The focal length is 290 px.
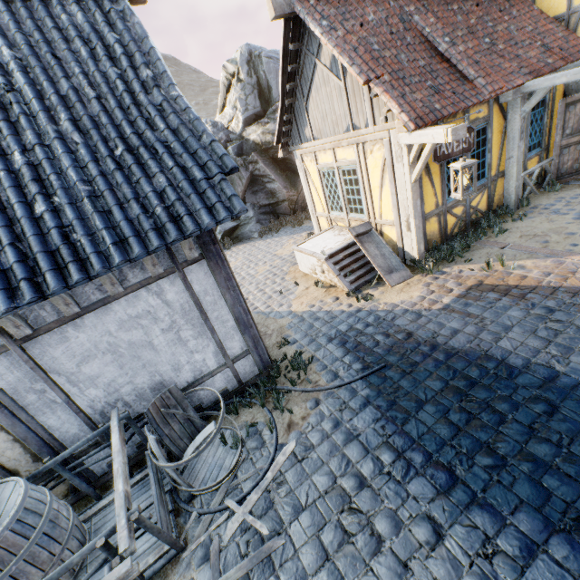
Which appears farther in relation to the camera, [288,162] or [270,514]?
[288,162]

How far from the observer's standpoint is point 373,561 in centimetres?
268

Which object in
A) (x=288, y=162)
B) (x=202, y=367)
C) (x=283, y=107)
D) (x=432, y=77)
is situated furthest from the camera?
(x=288, y=162)

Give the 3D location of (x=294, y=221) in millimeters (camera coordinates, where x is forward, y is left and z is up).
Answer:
(12688, -178, 2993)

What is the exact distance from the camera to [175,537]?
3199 millimetres

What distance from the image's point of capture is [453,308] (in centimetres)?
525

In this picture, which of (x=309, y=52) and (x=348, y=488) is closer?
(x=348, y=488)

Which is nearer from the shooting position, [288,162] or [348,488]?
[348,488]

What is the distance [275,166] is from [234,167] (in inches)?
413

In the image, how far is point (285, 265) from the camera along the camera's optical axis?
30.4ft

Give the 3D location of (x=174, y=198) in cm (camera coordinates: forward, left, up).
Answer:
(307, 122, 97)

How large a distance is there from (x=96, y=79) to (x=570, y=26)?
1100 centimetres

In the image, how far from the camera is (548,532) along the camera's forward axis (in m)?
2.51

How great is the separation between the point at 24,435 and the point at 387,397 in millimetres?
4713

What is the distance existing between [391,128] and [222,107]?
1216 cm

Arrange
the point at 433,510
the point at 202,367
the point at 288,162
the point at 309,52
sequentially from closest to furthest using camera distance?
1. the point at 433,510
2. the point at 202,367
3. the point at 309,52
4. the point at 288,162

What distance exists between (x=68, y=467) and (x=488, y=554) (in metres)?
4.72

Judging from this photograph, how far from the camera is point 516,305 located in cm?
485

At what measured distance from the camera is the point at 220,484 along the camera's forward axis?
3686 mm

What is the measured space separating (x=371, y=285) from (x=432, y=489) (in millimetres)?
4258

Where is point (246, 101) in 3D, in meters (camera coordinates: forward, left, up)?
(12.62, 1.87, 8.18)

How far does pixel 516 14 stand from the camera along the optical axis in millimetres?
7402

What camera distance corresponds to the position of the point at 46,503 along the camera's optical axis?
314 centimetres
